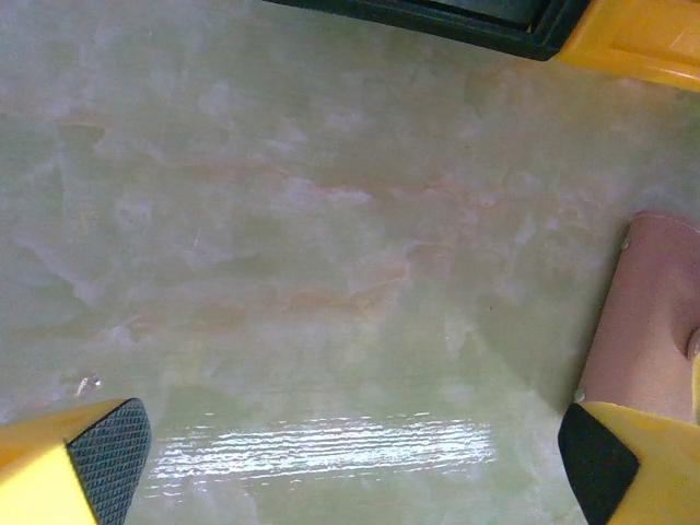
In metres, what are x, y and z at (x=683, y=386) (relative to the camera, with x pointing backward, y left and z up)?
(-0.194, -0.152, -0.057)

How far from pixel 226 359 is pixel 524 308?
5.19 inches

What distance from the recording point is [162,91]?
0.523 ft

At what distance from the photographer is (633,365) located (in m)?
0.19

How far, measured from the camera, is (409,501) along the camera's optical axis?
18.4 cm

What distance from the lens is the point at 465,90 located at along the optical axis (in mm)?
188

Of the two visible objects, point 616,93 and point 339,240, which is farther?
point 616,93

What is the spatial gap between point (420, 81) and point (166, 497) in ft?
0.64

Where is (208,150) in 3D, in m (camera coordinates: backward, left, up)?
(-0.163, 0.054, 0.043)

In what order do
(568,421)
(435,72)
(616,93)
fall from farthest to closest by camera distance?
(616,93) > (435,72) > (568,421)

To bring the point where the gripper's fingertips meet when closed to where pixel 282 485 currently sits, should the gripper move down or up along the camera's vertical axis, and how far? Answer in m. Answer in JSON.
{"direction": "down", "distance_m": 0.060}

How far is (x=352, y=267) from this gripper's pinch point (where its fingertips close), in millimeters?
86

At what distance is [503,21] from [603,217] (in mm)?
106

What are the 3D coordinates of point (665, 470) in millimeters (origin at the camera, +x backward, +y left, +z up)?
(-63, -47, -31)

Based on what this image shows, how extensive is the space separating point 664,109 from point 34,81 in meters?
0.28

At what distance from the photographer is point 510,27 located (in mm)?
157

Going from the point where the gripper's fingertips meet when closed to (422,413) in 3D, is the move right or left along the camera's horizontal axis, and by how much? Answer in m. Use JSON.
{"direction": "right", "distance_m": 0.030}

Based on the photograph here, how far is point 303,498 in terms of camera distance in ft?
0.57

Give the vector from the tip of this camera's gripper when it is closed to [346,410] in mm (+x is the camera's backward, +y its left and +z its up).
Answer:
(-82, 3, -32)

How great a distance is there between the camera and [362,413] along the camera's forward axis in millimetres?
179

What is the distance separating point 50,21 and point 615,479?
8.27 inches

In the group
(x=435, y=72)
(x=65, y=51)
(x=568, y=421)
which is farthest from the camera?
(x=435, y=72)

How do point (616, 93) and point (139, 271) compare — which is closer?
point (139, 271)

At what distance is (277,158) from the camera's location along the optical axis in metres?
0.17

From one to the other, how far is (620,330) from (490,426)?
0.07 metres

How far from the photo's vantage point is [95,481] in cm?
7.6
